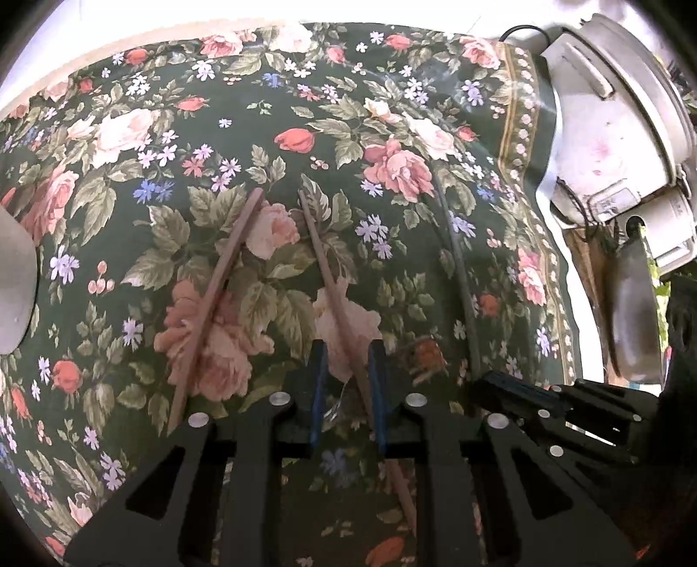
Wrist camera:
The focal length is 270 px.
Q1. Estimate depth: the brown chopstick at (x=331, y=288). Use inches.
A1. ~5.3 inches.

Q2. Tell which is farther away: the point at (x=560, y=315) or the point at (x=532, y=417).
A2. The point at (x=560, y=315).

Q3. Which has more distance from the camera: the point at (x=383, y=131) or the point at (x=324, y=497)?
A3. The point at (x=383, y=131).

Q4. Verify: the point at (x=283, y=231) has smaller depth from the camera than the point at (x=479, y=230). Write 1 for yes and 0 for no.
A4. 1

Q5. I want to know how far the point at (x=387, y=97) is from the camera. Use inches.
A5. ~8.3 inches.

